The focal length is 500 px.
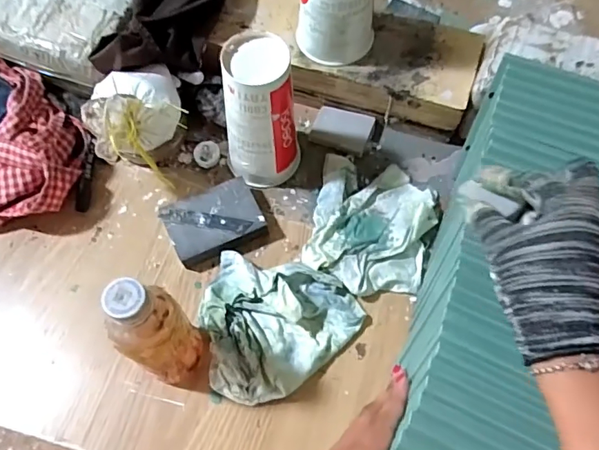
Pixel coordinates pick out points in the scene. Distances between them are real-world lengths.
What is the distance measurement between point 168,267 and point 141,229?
0.182 feet

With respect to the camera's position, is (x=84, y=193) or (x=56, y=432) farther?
(x=84, y=193)

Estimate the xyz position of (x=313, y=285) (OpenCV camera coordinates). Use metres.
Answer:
(0.015, 0.063, 0.518)

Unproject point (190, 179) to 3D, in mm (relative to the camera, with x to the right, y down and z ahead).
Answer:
(-128, -54, 585)

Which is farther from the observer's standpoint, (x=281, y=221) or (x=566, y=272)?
(x=281, y=221)

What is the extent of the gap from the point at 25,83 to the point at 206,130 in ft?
0.667

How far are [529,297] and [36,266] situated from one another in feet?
1.575

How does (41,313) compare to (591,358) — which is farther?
(41,313)

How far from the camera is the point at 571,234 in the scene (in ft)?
0.998

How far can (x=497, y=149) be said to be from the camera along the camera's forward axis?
436 millimetres

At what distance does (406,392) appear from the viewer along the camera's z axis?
0.377 metres

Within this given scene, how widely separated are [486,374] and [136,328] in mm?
249

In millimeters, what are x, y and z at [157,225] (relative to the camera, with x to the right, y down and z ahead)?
(-158, 0, 553)

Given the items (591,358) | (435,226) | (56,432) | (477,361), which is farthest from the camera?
(435,226)

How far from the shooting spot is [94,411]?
1.535 ft

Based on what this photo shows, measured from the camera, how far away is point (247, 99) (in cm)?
44.8

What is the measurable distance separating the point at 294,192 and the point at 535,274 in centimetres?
31.4

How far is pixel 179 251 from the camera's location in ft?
1.681

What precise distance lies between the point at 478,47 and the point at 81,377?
548mm

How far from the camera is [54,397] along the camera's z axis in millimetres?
474

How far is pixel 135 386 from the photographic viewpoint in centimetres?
47.4

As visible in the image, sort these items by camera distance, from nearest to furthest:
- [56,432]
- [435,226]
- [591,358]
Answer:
[591,358] < [56,432] < [435,226]

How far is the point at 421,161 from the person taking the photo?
594mm
